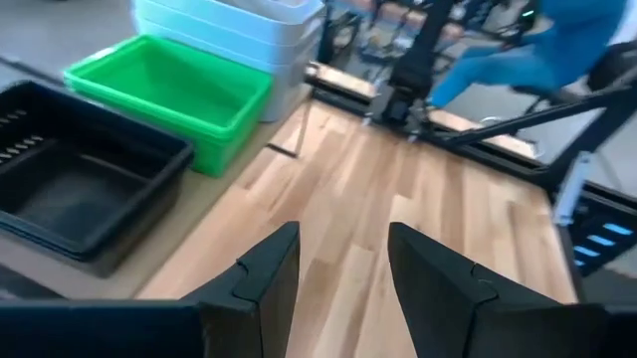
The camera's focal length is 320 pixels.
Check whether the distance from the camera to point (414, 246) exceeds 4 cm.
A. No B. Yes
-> B
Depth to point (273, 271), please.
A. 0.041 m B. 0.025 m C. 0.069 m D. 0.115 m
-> C
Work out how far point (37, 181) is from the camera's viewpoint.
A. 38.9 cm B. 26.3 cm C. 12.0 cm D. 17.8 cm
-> B
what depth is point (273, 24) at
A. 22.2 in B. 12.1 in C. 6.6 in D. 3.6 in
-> B
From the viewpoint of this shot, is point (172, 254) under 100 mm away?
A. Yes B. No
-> B
